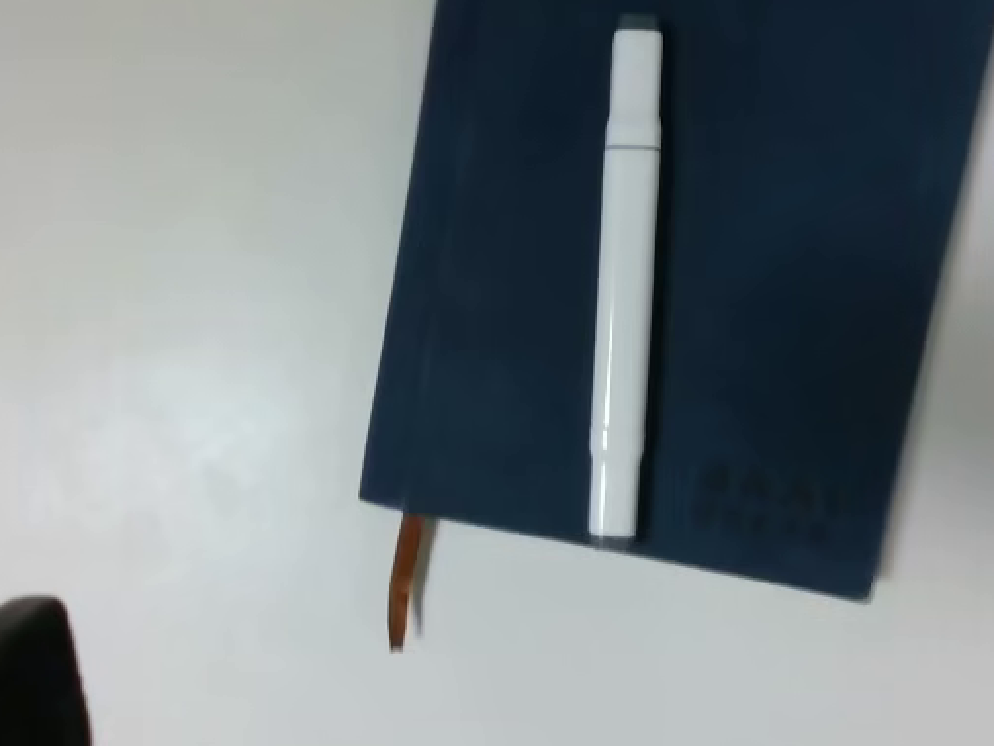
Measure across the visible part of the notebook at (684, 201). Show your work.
True size ≈ 15.6 cm
Edge pixels: (415, 149), (943, 252)
Size in pixels = √((943 − 415)² + (252 − 149)²) = 538 px
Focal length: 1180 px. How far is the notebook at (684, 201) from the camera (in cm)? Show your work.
Depth = focal length × true size ÷ size in pixels = 1180 × 15.6 ÷ 538 = 34.2 cm
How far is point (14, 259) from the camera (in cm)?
38.1
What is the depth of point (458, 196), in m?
0.350
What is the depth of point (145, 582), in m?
0.388
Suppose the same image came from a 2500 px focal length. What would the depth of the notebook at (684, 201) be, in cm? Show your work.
Depth = focal length × true size ÷ size in pixels = 2500 × 15.6 ÷ 538 = 72.5 cm
